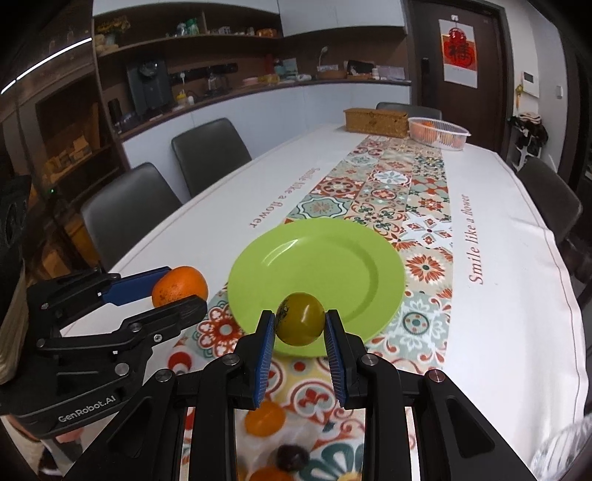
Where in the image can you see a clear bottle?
(566, 451)

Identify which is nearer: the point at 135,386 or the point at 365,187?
the point at 135,386

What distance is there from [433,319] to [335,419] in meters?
0.153

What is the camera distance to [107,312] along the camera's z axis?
0.947ft

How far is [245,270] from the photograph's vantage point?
0.982 feet

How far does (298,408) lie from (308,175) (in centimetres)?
49.5

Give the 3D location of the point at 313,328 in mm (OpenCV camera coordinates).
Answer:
(7, 37, 110)

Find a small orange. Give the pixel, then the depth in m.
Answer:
(265, 418), 0.153 m

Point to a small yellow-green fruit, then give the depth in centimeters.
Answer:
(300,323), 10.9 centimeters

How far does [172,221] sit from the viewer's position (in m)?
0.471

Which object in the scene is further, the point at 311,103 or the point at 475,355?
the point at 311,103

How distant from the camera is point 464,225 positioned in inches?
13.07

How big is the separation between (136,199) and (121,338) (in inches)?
33.03

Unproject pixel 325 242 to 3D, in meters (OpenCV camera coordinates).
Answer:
(0.038, -0.017, 0.332)

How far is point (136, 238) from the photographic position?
0.690 meters

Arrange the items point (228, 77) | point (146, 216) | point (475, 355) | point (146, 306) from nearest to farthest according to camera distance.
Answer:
1. point (475, 355)
2. point (146, 306)
3. point (146, 216)
4. point (228, 77)

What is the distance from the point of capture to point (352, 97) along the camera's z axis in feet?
4.887

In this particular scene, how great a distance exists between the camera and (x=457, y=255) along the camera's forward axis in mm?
287

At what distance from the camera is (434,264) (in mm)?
281

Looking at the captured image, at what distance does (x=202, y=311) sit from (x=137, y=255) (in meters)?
0.396
